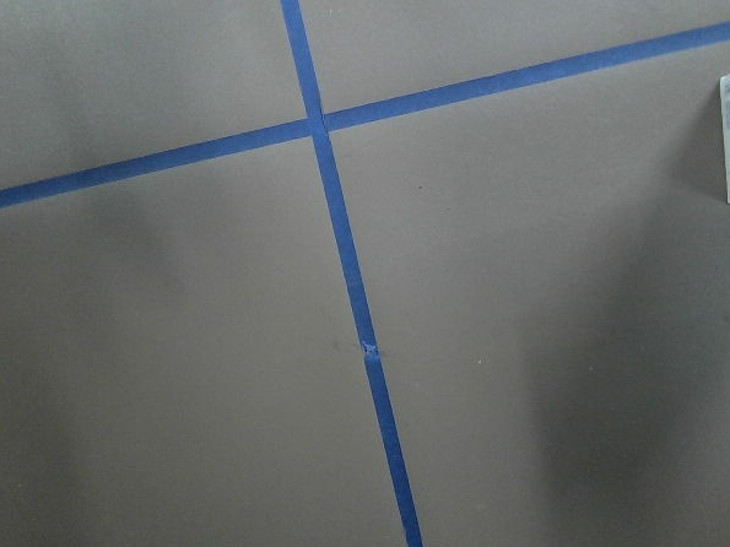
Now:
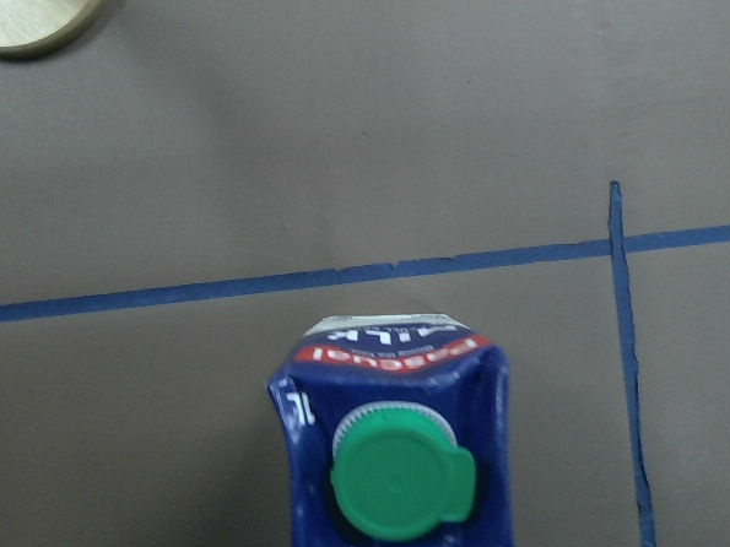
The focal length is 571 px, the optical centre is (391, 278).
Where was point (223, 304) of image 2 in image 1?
[613, 74]
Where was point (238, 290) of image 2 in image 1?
[628, 56]
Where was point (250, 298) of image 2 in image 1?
[642, 64]
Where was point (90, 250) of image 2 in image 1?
[469, 31]
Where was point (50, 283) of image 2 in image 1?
[431, 72]
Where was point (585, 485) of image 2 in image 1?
out of view
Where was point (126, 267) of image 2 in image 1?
[509, 45]
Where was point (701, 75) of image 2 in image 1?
out of view
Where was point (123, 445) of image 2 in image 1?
[518, 234]
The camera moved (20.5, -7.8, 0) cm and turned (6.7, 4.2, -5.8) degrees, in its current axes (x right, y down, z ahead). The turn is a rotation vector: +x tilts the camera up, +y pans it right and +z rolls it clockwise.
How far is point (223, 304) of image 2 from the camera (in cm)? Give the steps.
Match in image 1: (613, 74)
Lens distortion: small
Without the rotation = (613, 74) rotated by (-6.7, -4.2, 5.8) degrees = (575, 170)
Disparity in x = 575 − 223 = 352 px
Pixels from centre = 575 − 391 = 184 px
Depth = (focal length × move right − pixels from centre × move ahead) / disparity = (571 × 20.5 − 184 × 0) / 352 = (11705.5 − 0) / 352 = 11705.5 / 352 = 33.3 cm
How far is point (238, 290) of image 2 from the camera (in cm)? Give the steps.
Match in image 1: (628, 56)
Lens distortion: small
Without the rotation = (628, 56) rotated by (-6.7, -4.2, 5.8) degrees = (590, 156)
Disparity in x = 590 − 238 = 352 px
Pixels from centre = 590 − 391 = 199 px
Depth = (focal length × move right − pixels from centre × move ahead) / disparity = (571 × 20.5 − 199 × 0) / 352 = (11705.5 − 0) / 352 = 11705.5 / 352 = 33.3 cm
